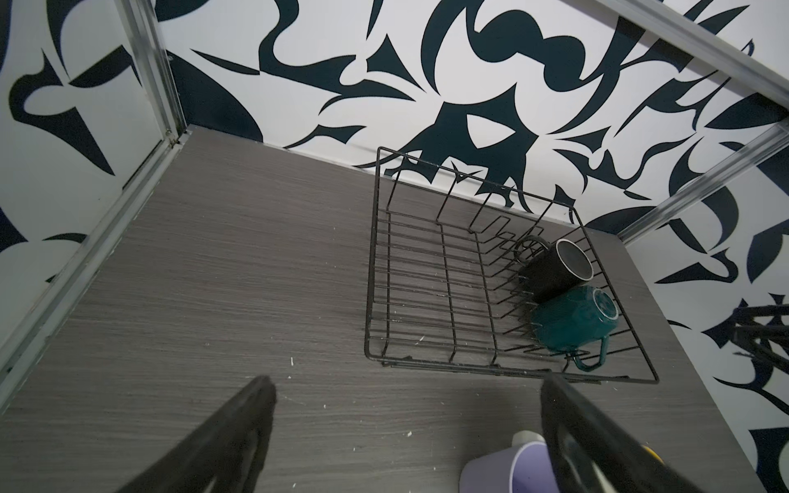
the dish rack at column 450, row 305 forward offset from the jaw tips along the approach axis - 31.3 centimeters
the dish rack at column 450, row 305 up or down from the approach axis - down
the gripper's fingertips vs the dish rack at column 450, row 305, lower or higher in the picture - lower
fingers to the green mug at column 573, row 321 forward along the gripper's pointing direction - 26.4 centimeters
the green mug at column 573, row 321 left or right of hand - right
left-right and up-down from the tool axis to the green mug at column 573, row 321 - right 26.7 centimeters and down 21.4 centimeters
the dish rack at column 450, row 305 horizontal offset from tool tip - right 8.4 centimeters
